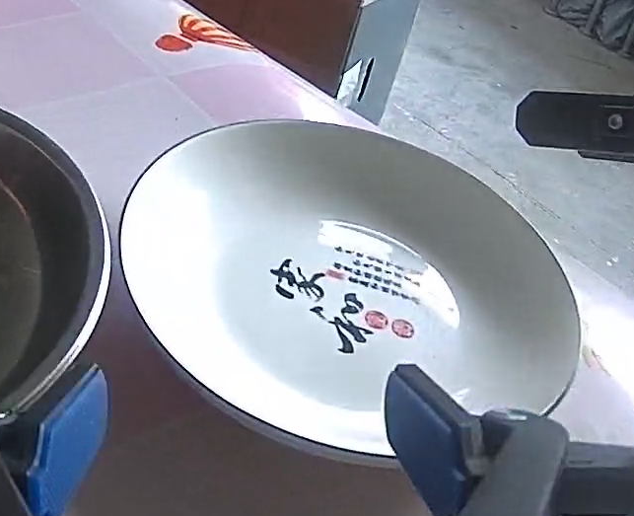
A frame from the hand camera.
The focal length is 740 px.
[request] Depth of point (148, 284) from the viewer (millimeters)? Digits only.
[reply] 244
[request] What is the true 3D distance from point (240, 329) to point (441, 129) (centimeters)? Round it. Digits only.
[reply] 128
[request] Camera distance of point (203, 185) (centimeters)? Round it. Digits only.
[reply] 30
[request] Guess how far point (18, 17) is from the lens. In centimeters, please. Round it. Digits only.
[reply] 43
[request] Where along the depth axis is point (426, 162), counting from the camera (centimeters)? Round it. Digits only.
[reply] 35
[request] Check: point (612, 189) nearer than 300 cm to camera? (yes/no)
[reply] yes
